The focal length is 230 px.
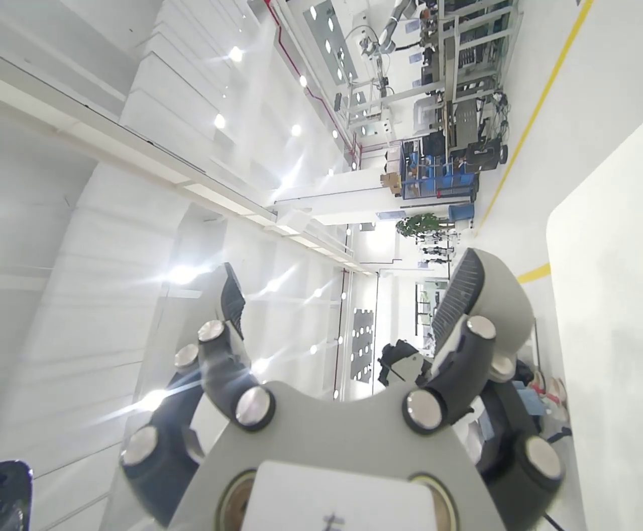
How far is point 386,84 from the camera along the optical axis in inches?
154.06

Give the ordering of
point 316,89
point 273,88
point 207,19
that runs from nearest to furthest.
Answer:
1. point 207,19
2. point 273,88
3. point 316,89

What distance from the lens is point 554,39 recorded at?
1827 millimetres

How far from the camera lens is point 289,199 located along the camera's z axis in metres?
6.12

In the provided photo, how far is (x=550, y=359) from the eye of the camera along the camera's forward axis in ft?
6.49

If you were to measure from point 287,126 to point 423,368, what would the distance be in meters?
6.04

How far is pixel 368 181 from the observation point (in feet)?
19.20

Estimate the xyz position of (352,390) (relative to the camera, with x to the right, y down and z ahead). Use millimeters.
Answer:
(349, 4329, 6794)

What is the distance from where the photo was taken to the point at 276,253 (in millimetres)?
5609

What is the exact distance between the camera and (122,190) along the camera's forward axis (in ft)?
11.32

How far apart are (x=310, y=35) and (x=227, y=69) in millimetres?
2363

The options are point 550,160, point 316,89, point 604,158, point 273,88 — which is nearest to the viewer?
point 604,158

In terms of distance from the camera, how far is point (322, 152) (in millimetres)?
6551

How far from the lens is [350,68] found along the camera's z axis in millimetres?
5225

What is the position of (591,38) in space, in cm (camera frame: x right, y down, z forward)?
(158.6, -133.0, 139.7)

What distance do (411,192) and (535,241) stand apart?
344.2 cm

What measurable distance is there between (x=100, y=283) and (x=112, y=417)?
6.286 ft

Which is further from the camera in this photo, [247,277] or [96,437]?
[247,277]

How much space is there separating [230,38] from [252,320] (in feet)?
18.04

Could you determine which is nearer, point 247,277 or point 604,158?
point 604,158

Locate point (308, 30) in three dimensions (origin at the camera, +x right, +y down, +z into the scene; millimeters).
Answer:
(-755, -5002, 5158)

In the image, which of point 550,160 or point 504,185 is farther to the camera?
point 504,185

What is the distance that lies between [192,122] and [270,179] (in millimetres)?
1817
